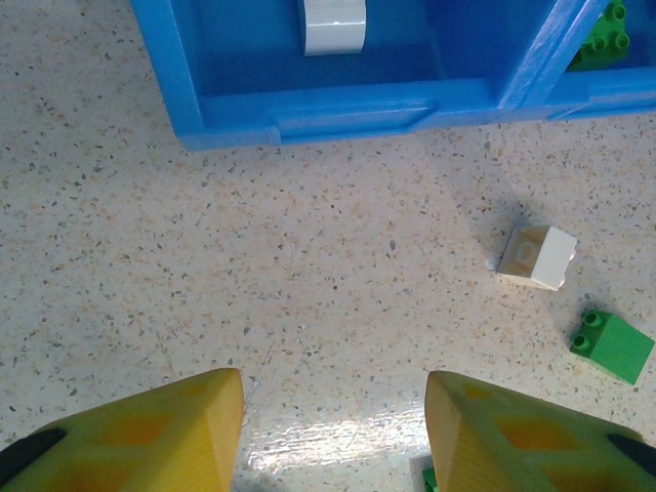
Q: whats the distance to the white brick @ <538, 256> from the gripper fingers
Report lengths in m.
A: Around 0.167 metres.
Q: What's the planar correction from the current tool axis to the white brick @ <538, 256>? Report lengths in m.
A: Right: 0.110 metres, then down: 0.030 metres.
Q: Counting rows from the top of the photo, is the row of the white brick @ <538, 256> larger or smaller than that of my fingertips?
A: Smaller.
